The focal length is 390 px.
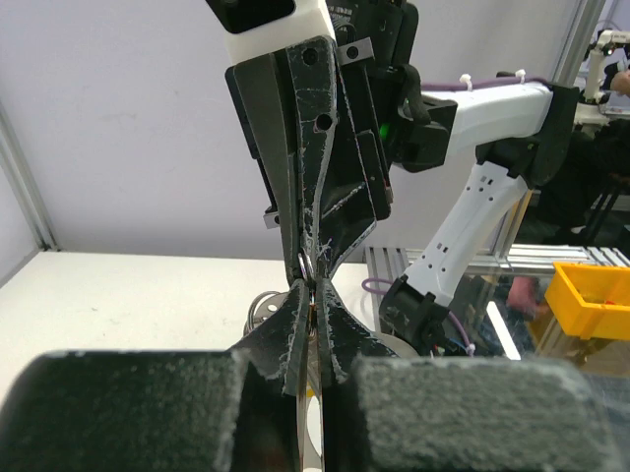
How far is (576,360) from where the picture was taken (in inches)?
24.19

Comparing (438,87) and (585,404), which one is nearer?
(585,404)

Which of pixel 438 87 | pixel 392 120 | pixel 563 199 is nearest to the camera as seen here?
pixel 392 120

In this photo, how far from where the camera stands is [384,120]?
0.981 feet

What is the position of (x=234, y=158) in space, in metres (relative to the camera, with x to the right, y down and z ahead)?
(-0.155, -0.156, 0.742)

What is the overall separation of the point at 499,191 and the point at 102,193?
74.7 cm

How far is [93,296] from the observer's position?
0.707 m

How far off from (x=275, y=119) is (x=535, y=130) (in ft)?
1.219

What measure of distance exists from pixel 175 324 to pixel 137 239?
11.73 inches

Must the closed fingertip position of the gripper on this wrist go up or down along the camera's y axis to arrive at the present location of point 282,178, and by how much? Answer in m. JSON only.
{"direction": "up", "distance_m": 0.046}

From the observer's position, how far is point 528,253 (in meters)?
0.859

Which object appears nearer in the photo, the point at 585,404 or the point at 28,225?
the point at 585,404

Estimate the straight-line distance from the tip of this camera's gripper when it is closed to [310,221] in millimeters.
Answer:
30

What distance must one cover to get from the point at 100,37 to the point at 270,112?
61.7 cm

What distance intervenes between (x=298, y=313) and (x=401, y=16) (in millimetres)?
237

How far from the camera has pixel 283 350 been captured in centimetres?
8.0

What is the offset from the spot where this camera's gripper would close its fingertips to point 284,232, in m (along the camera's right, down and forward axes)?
(-0.013, -0.021, 0.018)

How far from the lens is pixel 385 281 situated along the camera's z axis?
758 millimetres

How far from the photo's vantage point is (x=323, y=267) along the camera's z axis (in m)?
0.159

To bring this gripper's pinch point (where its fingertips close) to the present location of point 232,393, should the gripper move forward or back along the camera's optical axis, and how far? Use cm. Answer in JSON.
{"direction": "back", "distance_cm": 11.7}

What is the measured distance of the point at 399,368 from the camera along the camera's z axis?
3.3 centimetres

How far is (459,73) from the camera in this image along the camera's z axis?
25.44 inches

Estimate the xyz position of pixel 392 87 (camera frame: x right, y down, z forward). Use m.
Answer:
(0.058, -0.115, 0.289)

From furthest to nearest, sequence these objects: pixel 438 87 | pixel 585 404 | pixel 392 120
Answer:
pixel 438 87, pixel 392 120, pixel 585 404

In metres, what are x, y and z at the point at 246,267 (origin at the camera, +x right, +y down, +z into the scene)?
(-0.141, 0.057, 0.790)

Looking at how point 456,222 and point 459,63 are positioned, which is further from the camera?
point 459,63

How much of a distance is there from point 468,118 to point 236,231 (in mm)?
578
